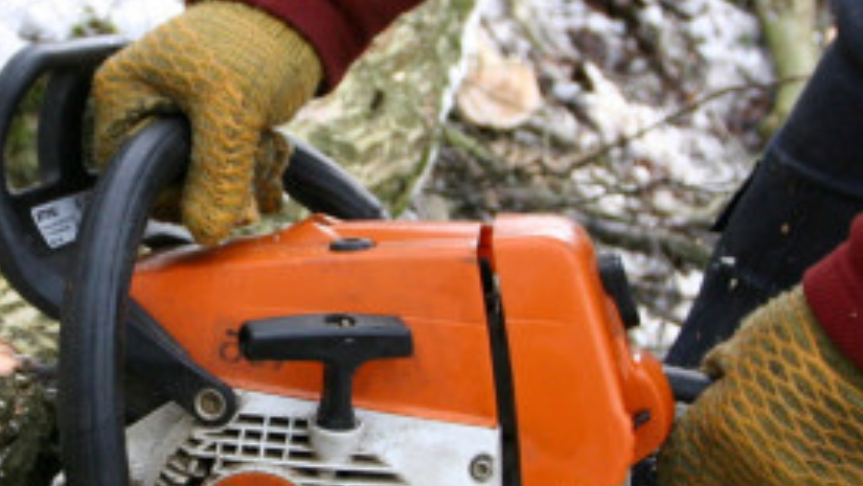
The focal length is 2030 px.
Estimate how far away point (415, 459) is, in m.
0.832
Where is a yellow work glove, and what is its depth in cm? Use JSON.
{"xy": [804, 440], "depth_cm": 79.5}
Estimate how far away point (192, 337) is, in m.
0.844
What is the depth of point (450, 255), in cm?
83.3
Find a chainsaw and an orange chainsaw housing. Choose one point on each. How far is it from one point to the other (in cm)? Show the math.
Chainsaw: at (340, 415), depth ≈ 82.1 cm
Orange chainsaw housing: at (450, 327), depth ≈ 83.3 cm
Difference across the image ≈ 5.8 cm
Depth difference = 83.3 - 82.1 = 1.2 cm
Total distance = √(difference across the image² + depth difference²) = √(5.8² + 1.2²) = 5.9 cm
